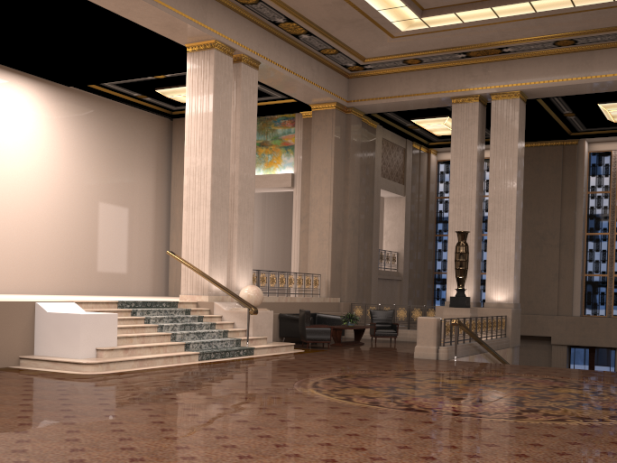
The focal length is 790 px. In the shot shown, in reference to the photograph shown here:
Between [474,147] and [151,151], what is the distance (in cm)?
940

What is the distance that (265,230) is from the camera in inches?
1162

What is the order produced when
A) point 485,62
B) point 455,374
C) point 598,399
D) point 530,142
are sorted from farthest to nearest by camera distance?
point 530,142 → point 485,62 → point 455,374 → point 598,399

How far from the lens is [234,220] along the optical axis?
17424 millimetres

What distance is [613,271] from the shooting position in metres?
25.8

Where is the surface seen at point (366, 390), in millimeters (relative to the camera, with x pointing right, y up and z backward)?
(746, -2031, -10059)

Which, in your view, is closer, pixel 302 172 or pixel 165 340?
pixel 165 340

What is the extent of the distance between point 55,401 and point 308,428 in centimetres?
292

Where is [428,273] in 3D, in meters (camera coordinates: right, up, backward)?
(4.19, -1.50, -27.99)

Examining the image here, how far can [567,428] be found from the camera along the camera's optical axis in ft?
24.6

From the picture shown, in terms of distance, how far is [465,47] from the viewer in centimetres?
1991

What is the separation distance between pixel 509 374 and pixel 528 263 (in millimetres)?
14189

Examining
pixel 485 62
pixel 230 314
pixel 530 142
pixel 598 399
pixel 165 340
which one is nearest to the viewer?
pixel 598 399

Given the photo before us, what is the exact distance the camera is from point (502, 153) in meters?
20.3

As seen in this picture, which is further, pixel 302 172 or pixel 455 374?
pixel 302 172

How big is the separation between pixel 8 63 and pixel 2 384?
11.4m

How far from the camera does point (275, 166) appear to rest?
921 inches

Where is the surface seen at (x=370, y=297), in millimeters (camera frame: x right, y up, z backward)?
(1853, -1984, -23830)

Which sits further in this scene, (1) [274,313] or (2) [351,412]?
(1) [274,313]

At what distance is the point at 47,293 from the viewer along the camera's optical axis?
19.9 meters

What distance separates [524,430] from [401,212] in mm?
19376

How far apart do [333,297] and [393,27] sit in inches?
282

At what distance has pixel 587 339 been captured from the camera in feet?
82.0
